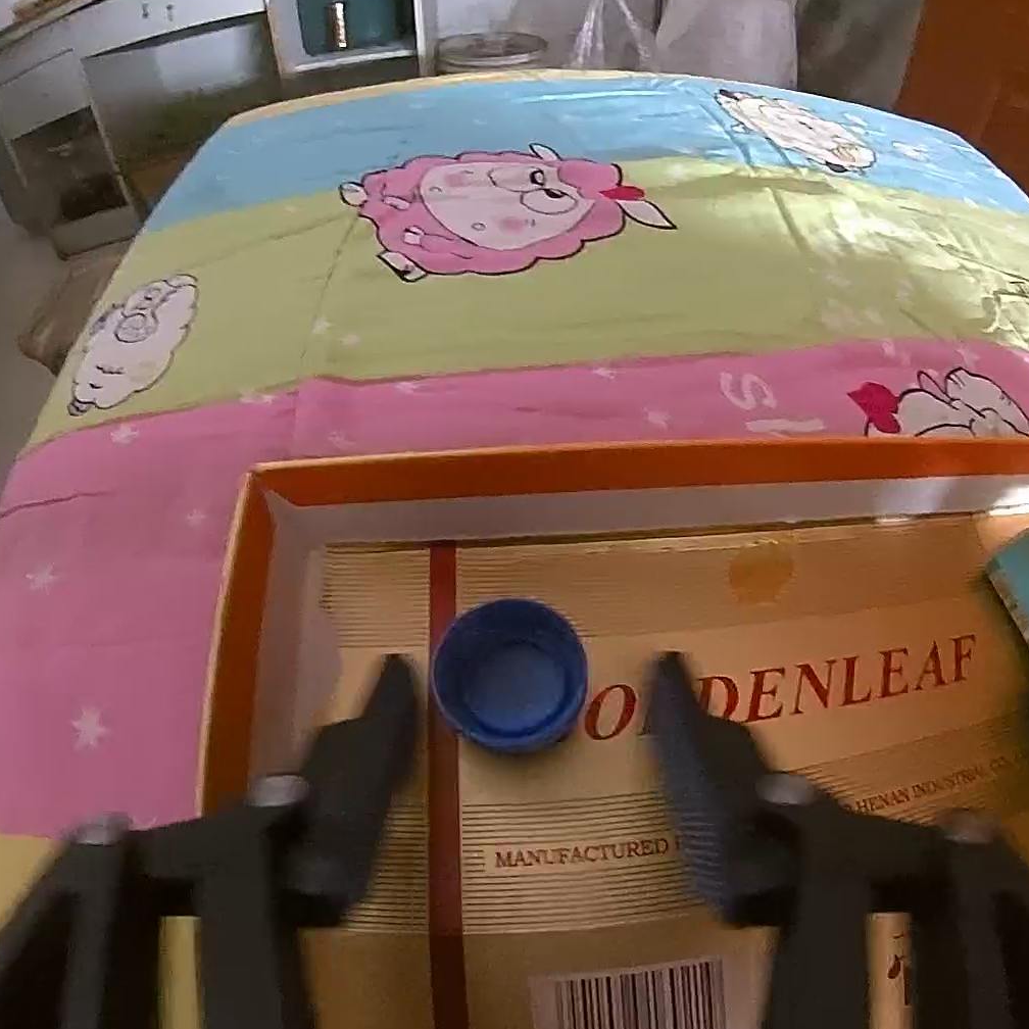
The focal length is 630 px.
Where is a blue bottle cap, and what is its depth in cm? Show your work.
Location: (506, 668)
Endpoints: (431, 675), (586, 675)
Size in the image = 586 - 431 = 155 px
Physical size ≈ 3.0 cm
Distance = focal length × physical size / size in the image = 630 × 3.0 / 155 = 12.2 cm
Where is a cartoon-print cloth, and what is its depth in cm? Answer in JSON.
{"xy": [541, 257], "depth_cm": 21.1}
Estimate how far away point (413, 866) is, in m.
0.104
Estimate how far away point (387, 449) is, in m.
0.164
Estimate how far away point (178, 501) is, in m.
0.154
